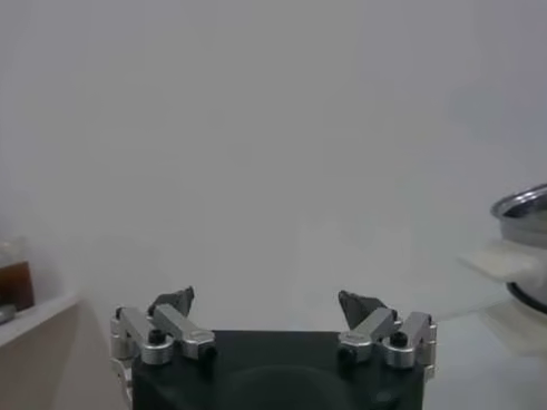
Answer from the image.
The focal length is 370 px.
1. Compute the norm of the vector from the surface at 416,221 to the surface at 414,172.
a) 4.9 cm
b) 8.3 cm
b)
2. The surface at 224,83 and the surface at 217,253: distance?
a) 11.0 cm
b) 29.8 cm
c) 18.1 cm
b)
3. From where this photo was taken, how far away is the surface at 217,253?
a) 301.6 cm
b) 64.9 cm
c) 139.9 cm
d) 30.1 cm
b)
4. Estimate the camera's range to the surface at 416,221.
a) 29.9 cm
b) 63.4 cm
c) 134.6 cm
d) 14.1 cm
b)
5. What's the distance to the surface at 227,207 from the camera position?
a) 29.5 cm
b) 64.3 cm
b)
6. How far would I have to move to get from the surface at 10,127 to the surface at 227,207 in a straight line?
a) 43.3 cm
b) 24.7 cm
a)
